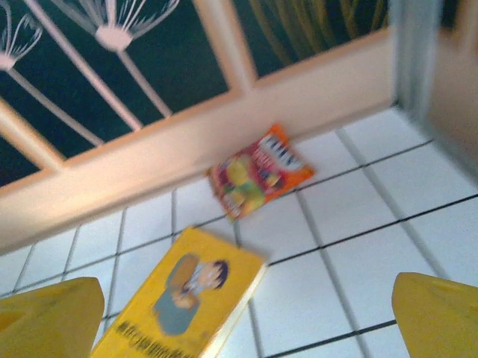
Q1. Suppose a hand presses on the camera-view right side of the flat yellow picture book and shoves it sideways; will the flat yellow picture book go away from the gripper or toward the gripper?
A1. away from the gripper

Q2. Trimming the picture strip by strip from its top, does the flat yellow picture book survive longer than the red-orange foil snack packet located at x=258, y=171?
A2. yes

Q3. To approach the flat yellow picture book from its side facing toward the gripper, should you come in from the right or left, in the camera's view?
A3. right

Q4. Reading the image from its top edge downward, does the red-orange foil snack packet located at x=258, y=171 come before the flat yellow picture book?
A4. yes

